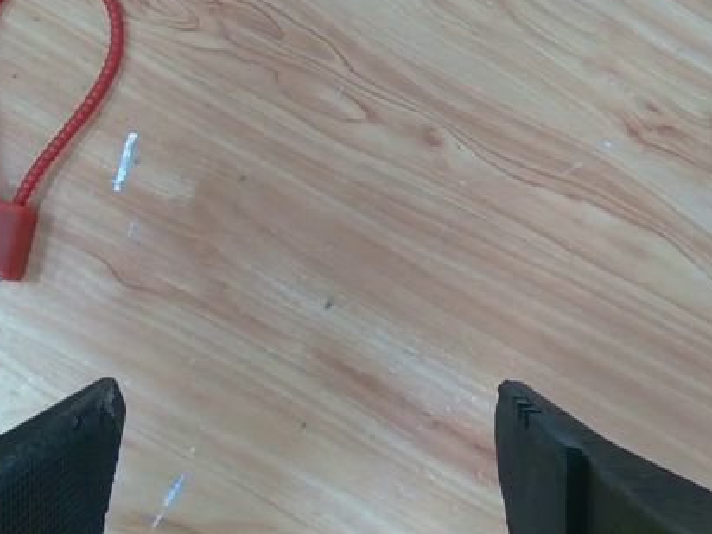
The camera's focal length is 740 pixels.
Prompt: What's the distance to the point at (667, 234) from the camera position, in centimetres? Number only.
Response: 35.1

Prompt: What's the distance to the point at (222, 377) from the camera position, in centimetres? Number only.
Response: 31.8

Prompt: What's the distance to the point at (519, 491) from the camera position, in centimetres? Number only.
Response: 12.6

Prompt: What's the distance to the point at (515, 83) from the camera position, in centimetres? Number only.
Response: 34.7

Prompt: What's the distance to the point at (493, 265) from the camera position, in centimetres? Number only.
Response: 33.8

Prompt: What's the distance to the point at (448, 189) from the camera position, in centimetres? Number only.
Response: 33.9

